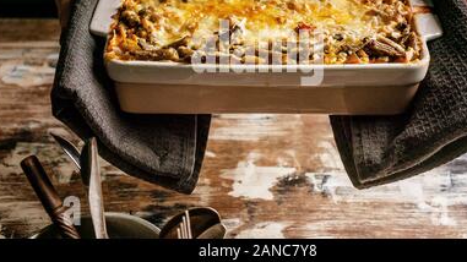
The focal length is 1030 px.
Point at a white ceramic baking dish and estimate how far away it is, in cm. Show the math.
Position in the image: (266, 83)
Endpoints: (107, 71), (418, 81)
Apparent size = √((418 − 107)² + (81 − 71)²) = 311 px
Physical size ≈ 31.8 cm
Distance = focal length × physical size ÷ apparent size = 1030 × 31.8 ÷ 311 = 105.3 cm
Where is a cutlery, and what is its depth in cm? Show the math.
Position in the image: (93, 186)
Endpoints: (87, 140), (101, 238)
Apparent size = √((101 − 87)² + (238 − 140)²) = 99 px
Physical size ≈ 8.8 cm
Distance = focal length × physical size ÷ apparent size = 1030 × 8.8 ÷ 99 = 91.6 cm
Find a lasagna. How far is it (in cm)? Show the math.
Position in the image: (265, 16)
Endpoints: (115, 16), (412, 16)
Apparent size = 412 − 115 = 297 px
Physical size ≈ 33.1 cm
Distance = focal length × physical size ÷ apparent size = 1030 × 33.1 ÷ 297 = 114.8 cm
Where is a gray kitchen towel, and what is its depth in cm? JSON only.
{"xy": [443, 93], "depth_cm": 104.1}
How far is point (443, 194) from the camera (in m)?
1.137
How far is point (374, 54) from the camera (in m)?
1.073
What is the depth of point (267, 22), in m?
1.136
